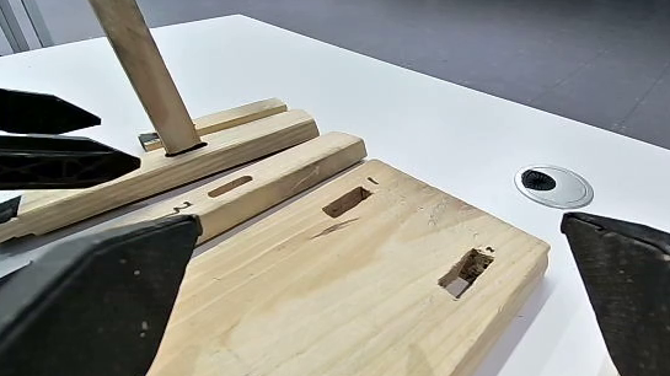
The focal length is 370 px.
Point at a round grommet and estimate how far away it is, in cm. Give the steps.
Position in the image: (551, 186)
Endpoints: (518, 187), (590, 187)
Span in pixels = 590 - 518 = 72 px
Actual span: about 5.6 cm
Distance from the camera = focal length * actual span / span in pixels = 370 * 5.6 / 72 = 28.8 cm
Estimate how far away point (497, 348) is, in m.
0.185
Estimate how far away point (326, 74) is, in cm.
48.9
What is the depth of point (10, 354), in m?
0.047
